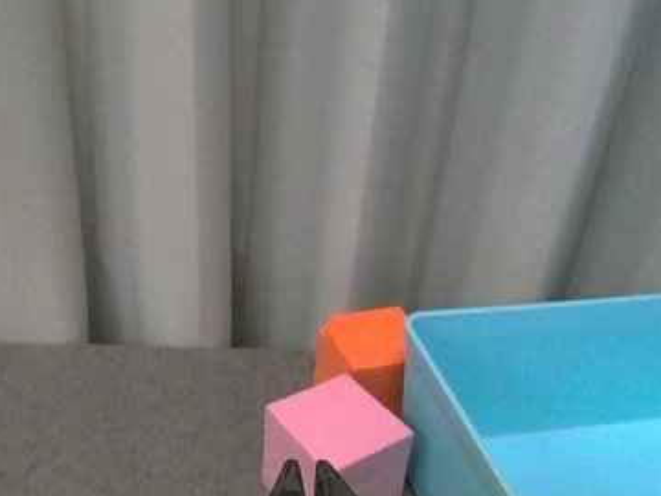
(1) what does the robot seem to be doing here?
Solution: it seems to be reaching for a block, maybe to pick it up.
(2) Let me know the depth of the pink cube at (335, 445). Roughly is fine.
Solution: approx. 373 mm
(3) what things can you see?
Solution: pink cube, orange block, blue bin, grey curtain, gripper tips
(4) What's the as-the-crow-flies distance from the point at (134, 105) to the point at (647, 65)? Roughly is fine.
Solution: approx. 351 mm
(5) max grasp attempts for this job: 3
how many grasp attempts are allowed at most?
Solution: up to 3 grasp attempts are allowed.
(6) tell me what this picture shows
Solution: a gripper is close to a pink cube, with an orange block behind it, a blue open container on the right and a pale curtain in the background.
(7) What's the range from the camera to the point at (540, 173)? Roughly is fine.
Solution: approx. 531 mm
